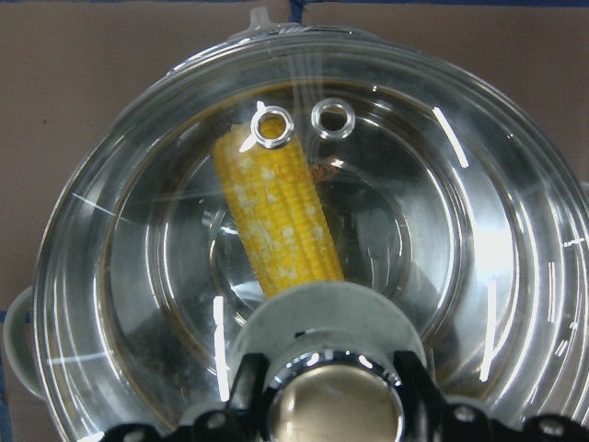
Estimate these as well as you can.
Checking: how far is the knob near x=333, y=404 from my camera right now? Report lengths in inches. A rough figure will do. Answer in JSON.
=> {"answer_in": 5}
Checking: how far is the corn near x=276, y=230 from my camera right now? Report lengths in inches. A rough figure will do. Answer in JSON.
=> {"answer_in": 9}
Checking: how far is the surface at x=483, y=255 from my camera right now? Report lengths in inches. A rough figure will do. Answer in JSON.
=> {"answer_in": 9}
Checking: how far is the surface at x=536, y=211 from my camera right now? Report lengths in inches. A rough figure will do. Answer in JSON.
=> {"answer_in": 8}
